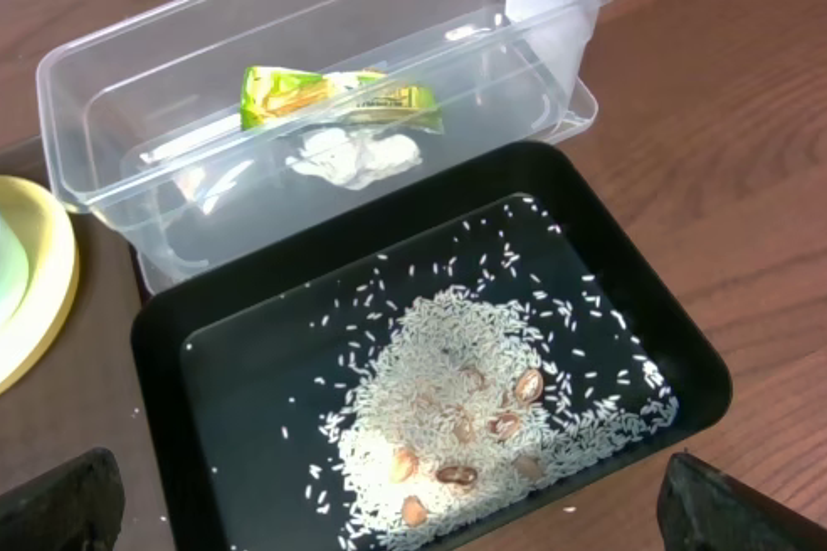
What's the forward offset of the black tray @ (232, 343) from the fingertips along the tool axis? Report lengths in inches. Tell me briefly. The black tray @ (232, 343) is 8.5 in ahead.
how much to nudge the hand left or right for the black tray @ (232, 343)
Report lengths in inches. Tell me briefly. Roughly 3.6 in to the left for the black tray @ (232, 343).
